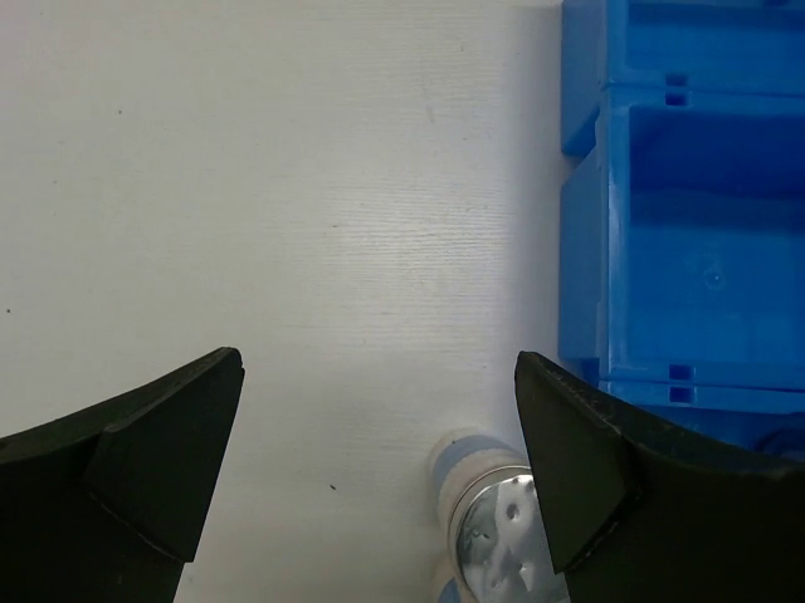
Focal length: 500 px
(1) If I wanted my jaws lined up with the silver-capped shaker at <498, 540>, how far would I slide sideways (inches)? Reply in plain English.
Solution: Centering the tool tip on the silver-capped shaker at <498, 540> calls for a sideways translation of 1.8 inches to the right.
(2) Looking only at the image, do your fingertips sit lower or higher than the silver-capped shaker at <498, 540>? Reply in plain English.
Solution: The fingertips are higher in the image.
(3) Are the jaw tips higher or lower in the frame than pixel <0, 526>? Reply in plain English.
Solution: The jaw tips are higher in the frame.
